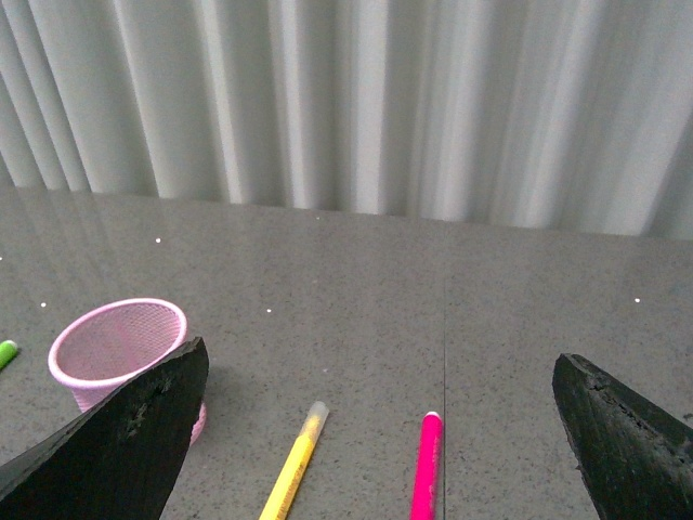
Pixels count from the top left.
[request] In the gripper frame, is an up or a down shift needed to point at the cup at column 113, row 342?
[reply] Move the gripper down.
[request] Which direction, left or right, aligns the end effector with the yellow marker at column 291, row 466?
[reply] Hmm, left.
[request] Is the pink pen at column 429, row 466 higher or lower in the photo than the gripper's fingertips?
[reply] In the photo, the pink pen at column 429, row 466 appears lower than the gripper's fingertips.
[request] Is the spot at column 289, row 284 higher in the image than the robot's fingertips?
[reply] Yes.
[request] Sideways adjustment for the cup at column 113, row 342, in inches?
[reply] Looks like 7.5in left.
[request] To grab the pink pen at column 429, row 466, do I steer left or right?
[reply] It's right for the pink pen at column 429, row 466.
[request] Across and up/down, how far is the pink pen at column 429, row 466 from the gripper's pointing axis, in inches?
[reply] You'd move 2.0in right and 8.4in down.
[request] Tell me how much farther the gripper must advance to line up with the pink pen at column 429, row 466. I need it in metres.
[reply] Approx. 0.121m.
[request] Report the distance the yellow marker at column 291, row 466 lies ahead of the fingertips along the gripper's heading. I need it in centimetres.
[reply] 11.9cm forward.
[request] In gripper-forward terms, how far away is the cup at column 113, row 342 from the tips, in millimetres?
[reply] Close to 182mm.
